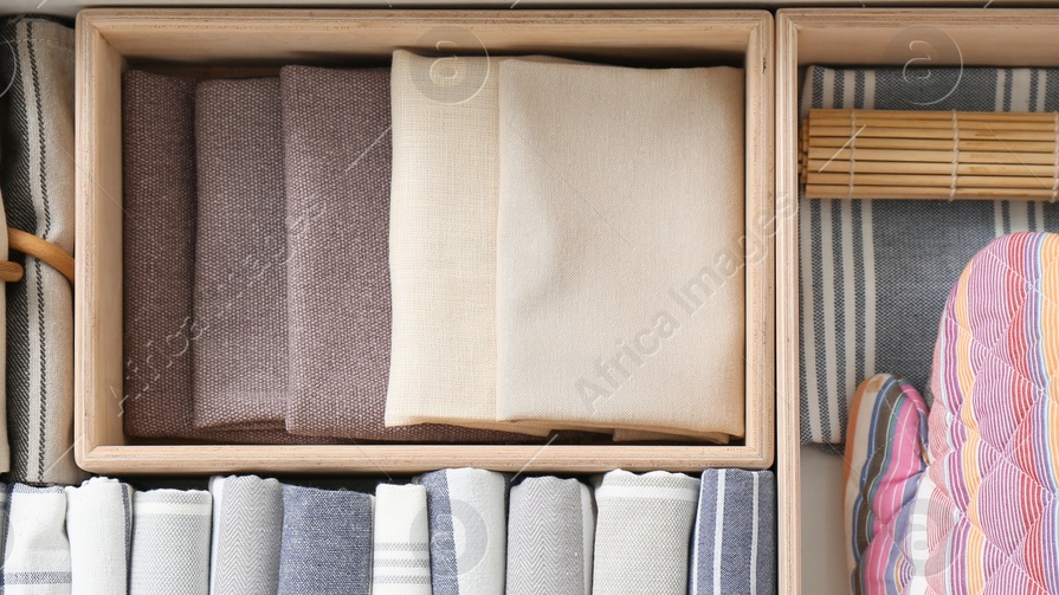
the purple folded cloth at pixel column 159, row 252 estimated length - 17.2 cm
